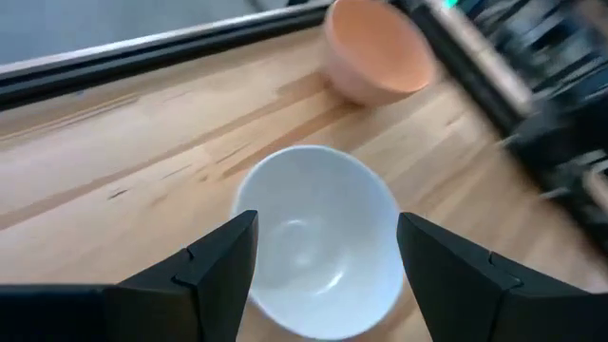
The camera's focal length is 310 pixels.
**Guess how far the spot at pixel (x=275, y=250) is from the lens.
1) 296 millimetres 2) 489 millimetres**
1

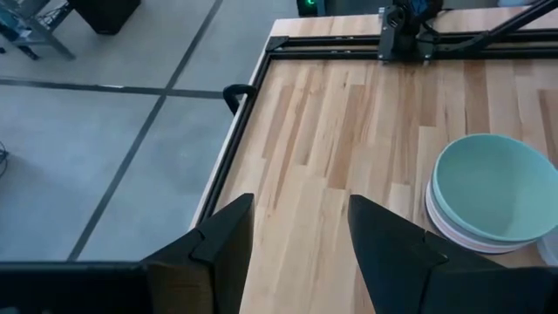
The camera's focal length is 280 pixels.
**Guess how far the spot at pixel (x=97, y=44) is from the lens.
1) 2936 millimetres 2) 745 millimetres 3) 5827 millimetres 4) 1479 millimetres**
1

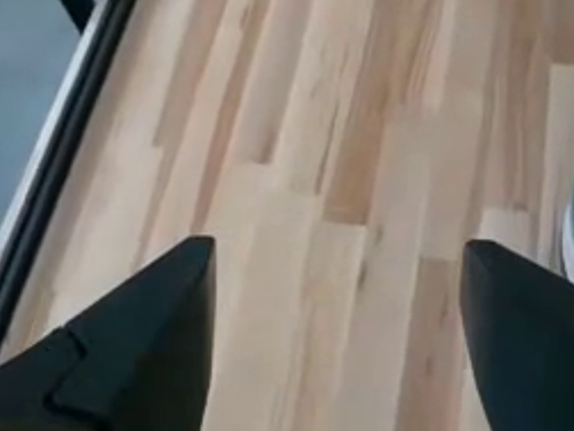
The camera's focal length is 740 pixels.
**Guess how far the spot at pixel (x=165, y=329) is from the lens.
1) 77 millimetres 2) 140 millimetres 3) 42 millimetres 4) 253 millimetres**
1

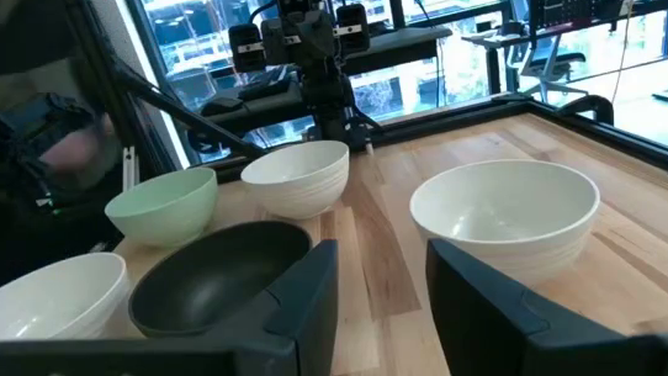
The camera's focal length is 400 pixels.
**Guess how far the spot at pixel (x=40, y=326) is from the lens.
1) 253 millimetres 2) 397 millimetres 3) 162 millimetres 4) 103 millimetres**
2

